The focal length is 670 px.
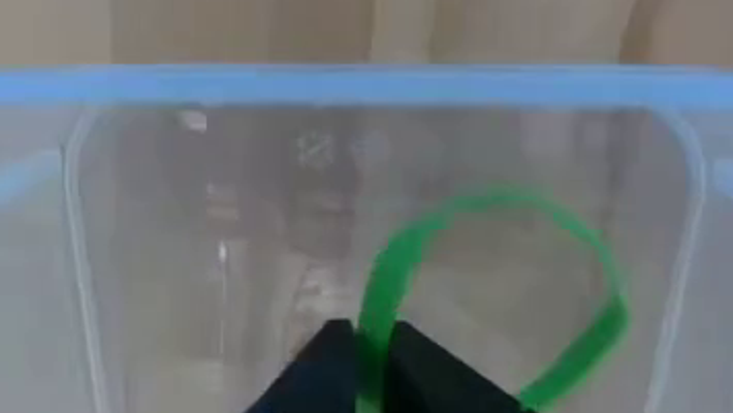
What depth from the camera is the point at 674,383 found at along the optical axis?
0.138 meters

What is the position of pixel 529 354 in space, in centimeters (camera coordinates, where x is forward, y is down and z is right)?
(13.6, 3.0, 3.2)

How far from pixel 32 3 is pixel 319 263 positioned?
72mm

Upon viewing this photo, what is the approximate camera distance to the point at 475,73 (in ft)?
0.396

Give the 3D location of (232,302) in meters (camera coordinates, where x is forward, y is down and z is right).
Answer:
(0.135, 0.020, -0.028)

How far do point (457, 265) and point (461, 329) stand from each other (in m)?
0.014

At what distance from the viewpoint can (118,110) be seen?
4.86 inches

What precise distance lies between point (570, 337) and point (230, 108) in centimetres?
8.0

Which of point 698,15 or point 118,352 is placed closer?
point 698,15

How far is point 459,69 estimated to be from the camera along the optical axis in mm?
121

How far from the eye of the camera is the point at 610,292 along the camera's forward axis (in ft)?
0.433

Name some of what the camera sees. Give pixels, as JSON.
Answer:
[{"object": "green band", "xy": [506, 308]}]

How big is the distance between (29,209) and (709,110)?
0.128 meters

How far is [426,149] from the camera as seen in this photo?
125mm

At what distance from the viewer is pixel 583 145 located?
0.407ft

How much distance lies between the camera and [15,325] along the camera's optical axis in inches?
5.40
